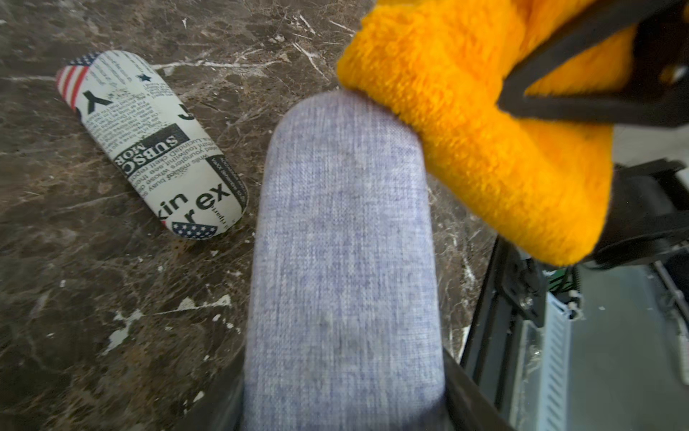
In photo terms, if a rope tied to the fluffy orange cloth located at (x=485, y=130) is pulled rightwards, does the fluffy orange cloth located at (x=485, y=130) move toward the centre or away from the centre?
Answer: Away from the centre.
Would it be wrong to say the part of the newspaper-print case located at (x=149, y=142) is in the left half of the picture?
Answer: No.
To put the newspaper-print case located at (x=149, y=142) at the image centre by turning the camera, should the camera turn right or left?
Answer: Left.
